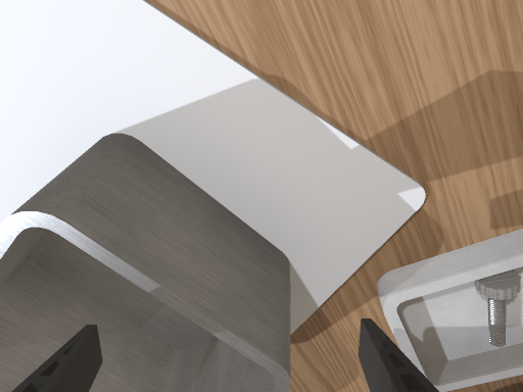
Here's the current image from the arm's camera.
depth reading for the tray located at x=455, y=314 = 21.3 cm.
the bolt located at x=496, y=293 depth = 18.1 cm.
camera-to-bin located at x=158, y=255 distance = 13.5 cm.
farther of the surface at x=246, y=32 and the surface at x=237, y=181 = The surface at x=237, y=181.
